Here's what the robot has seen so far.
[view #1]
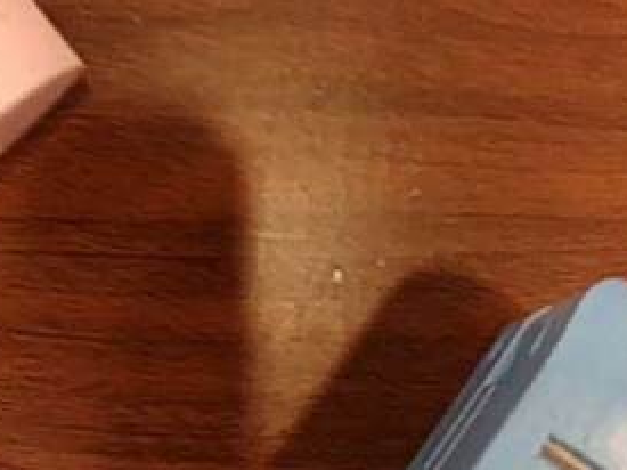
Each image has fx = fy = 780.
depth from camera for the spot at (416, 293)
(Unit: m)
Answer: Depth: 0.133 meters.
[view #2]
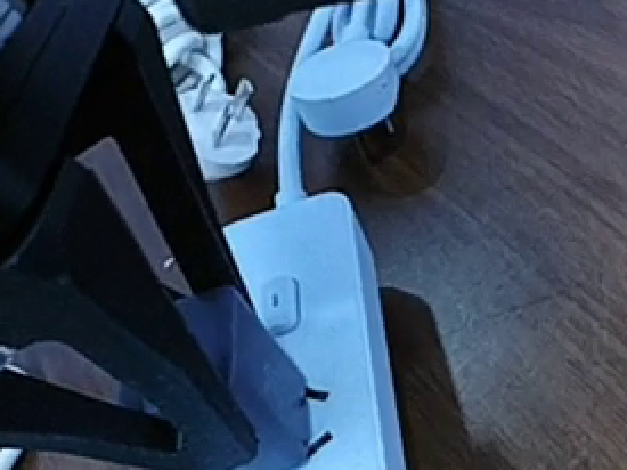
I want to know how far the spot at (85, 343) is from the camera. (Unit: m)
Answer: It's about 0.106 meters away.
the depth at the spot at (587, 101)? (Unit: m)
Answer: It's roughly 0.250 meters from the lens.
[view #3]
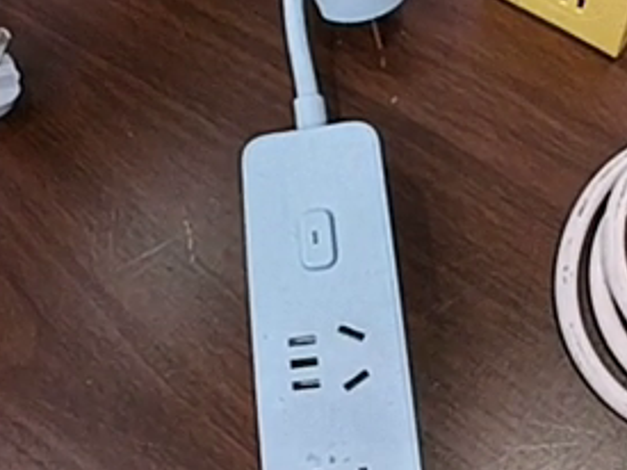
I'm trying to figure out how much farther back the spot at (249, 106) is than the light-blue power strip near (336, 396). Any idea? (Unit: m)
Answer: 0.068 meters behind.
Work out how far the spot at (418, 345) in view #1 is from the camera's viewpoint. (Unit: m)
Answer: Roughly 0.133 meters from the viewpoint.
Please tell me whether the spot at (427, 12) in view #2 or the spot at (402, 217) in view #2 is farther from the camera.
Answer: Probably the spot at (427, 12) in view #2.
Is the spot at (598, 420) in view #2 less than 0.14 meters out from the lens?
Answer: no
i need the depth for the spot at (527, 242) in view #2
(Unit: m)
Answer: It's about 0.233 meters away.
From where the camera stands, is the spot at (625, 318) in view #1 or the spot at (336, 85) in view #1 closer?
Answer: The spot at (625, 318) in view #1 is nearer.
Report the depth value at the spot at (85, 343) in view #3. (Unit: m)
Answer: Approximately 0.261 meters.
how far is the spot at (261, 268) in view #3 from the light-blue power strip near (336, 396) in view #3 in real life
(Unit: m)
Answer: It's about 0.044 meters.
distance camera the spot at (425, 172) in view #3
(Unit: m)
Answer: It's 0.260 meters away.
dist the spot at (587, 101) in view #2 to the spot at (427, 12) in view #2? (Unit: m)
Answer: About 0.083 meters apart.
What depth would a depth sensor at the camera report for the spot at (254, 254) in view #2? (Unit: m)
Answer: Close to 0.213 meters.
